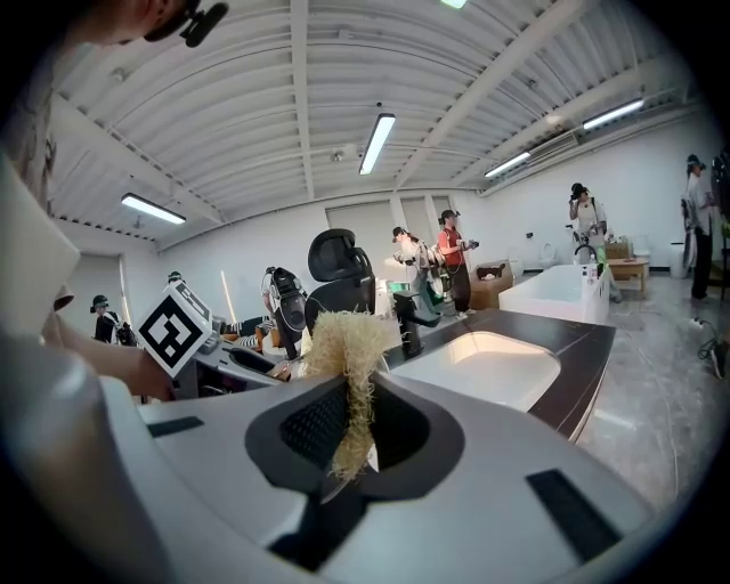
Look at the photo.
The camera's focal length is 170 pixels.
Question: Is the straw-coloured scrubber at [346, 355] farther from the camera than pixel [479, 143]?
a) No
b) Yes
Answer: a)

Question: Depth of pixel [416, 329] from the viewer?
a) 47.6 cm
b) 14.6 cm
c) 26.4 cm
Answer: a)

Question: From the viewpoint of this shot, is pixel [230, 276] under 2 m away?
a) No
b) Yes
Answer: a)

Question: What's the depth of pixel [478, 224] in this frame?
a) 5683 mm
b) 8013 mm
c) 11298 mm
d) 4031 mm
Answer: d)

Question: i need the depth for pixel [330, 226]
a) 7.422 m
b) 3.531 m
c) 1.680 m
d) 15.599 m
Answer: b)

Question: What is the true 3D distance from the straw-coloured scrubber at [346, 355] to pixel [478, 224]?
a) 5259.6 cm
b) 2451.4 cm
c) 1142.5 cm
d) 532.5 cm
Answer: d)

